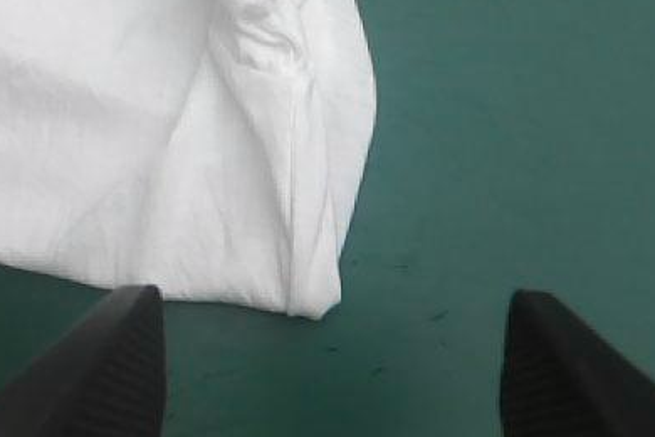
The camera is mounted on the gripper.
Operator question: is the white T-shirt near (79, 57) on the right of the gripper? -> Nope
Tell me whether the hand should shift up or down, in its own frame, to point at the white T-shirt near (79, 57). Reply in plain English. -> Go down.
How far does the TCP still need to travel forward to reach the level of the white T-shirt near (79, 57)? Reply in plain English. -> Approx. 23.1 cm.
